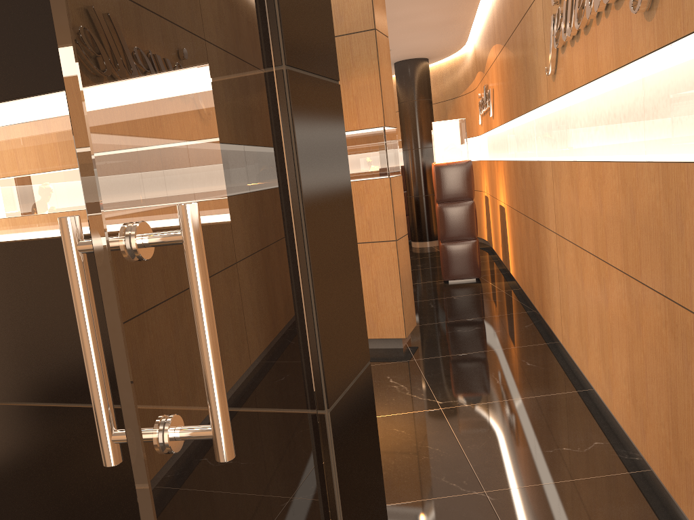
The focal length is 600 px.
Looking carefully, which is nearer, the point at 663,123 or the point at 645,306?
the point at 663,123

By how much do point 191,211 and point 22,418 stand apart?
5.26 ft

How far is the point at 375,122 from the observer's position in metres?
4.79

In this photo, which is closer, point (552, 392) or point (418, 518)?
point (418, 518)

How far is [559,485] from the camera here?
2.78m

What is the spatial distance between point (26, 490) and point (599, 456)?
2540 millimetres

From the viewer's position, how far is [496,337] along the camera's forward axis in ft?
16.8

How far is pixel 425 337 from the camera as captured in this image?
17.6ft

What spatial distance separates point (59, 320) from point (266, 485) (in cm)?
103

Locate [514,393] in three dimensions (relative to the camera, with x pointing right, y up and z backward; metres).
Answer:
(1.08, -0.87, -3.90)

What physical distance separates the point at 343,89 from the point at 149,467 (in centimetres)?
445

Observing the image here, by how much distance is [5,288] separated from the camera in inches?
72.7

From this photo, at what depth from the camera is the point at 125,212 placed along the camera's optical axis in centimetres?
68

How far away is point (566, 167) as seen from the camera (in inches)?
149

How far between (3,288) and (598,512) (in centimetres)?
244

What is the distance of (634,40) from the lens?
239 centimetres

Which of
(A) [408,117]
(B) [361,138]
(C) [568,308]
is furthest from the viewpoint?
(A) [408,117]

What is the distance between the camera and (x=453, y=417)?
3.64 m

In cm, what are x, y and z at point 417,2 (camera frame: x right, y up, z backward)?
(79, 290, -676)

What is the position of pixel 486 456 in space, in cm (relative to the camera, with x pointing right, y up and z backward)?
(73, -102, -313)

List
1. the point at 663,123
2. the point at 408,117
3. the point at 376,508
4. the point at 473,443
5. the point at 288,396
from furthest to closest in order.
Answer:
the point at 408,117 > the point at 473,443 > the point at 663,123 > the point at 376,508 > the point at 288,396

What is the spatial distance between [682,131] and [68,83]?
6.62ft

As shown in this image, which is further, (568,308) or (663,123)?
(568,308)
